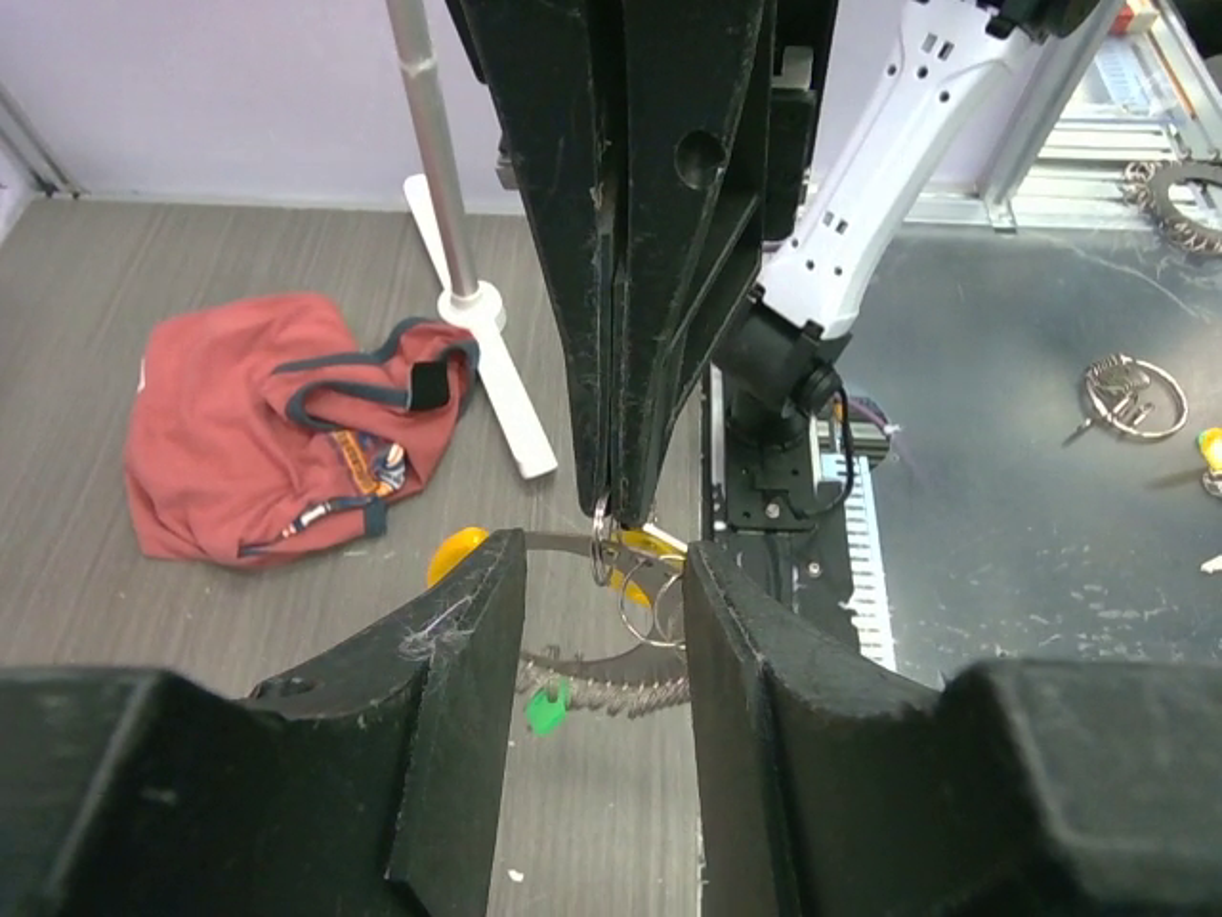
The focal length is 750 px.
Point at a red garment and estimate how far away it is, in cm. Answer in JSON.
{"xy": [277, 438], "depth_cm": 58.1}
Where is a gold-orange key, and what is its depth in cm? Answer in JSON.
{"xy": [652, 558], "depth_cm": 17.5}
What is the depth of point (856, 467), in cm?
60.6
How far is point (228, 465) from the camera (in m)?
0.573
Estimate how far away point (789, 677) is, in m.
0.076
